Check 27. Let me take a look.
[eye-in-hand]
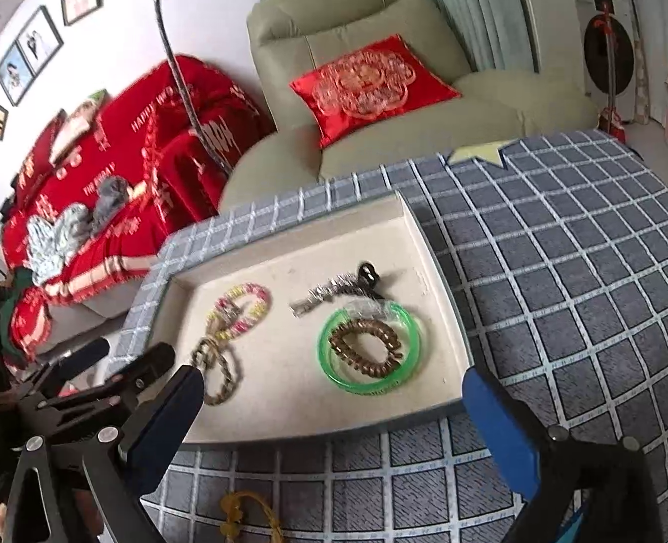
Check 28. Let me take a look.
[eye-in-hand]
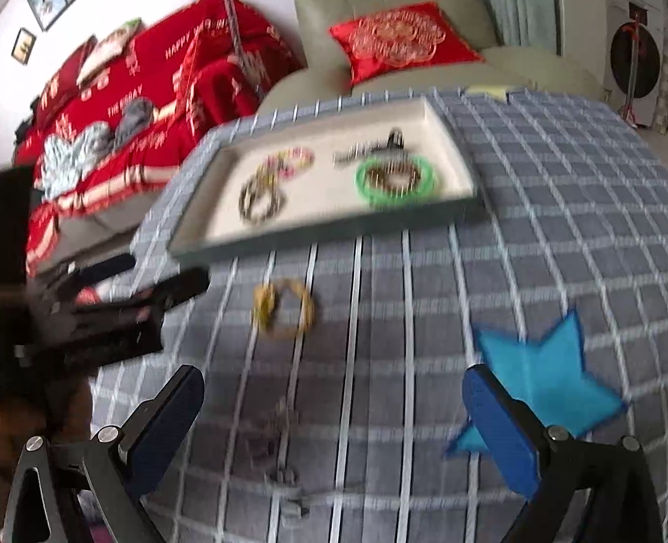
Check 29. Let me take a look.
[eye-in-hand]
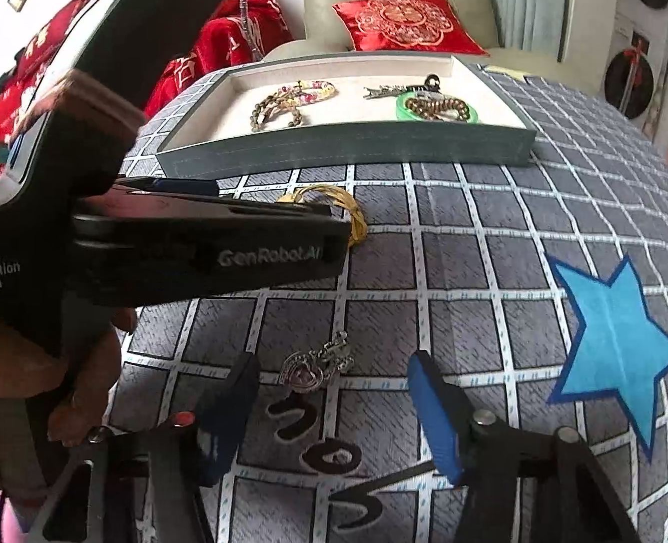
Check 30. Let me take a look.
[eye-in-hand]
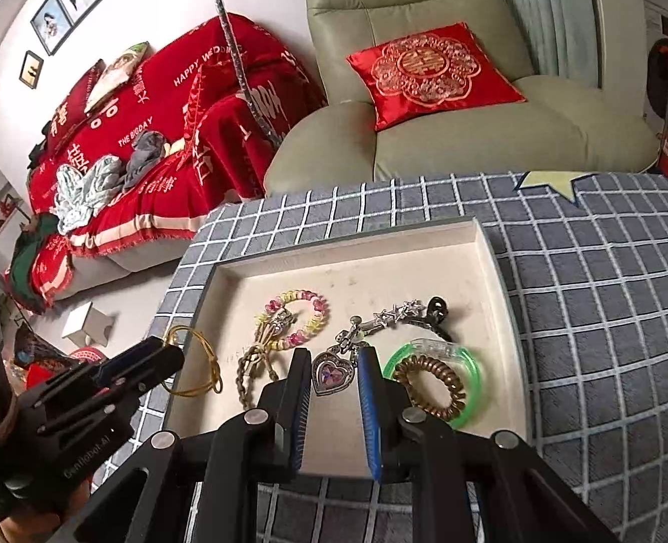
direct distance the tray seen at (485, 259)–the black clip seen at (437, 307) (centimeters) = 6.6
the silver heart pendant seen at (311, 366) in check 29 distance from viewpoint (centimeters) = 12.8
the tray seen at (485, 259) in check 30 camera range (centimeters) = 24.8
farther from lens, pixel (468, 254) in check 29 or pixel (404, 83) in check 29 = pixel (404, 83) in check 29
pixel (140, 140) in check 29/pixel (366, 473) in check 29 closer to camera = pixel (366, 473) in check 29
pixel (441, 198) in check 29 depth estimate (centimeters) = 18.3
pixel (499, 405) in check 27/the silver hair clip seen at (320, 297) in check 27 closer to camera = pixel (499, 405) in check 27
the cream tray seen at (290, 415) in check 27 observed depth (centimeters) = 20.8
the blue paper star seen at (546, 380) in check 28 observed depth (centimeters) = 15.1
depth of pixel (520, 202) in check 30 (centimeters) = 29.9
